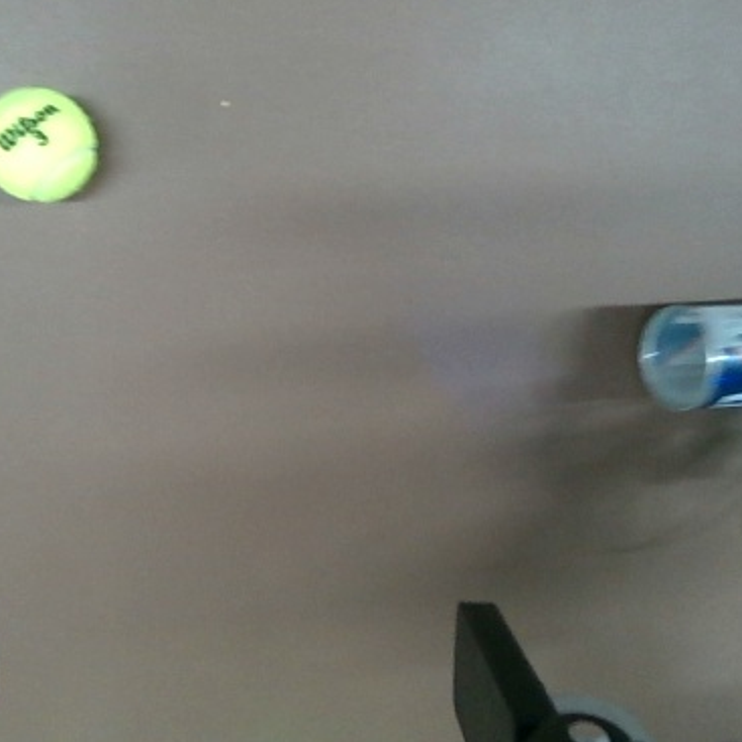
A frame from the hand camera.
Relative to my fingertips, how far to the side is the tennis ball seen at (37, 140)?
Estimate: 127 mm to the left.
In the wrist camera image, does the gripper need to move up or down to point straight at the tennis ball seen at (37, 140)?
Up, as the camera sees it.
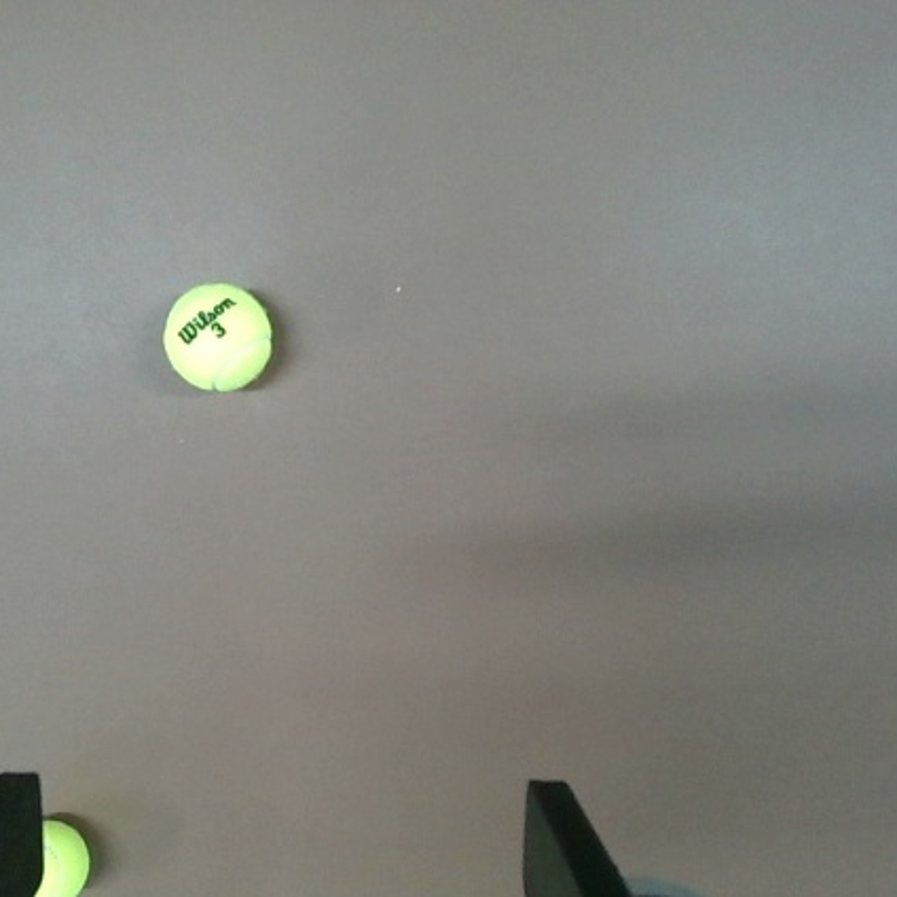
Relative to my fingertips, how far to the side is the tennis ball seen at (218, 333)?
Estimate: 62 mm to the left.
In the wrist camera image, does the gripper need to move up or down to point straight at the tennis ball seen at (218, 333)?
Up, as the camera sees it.
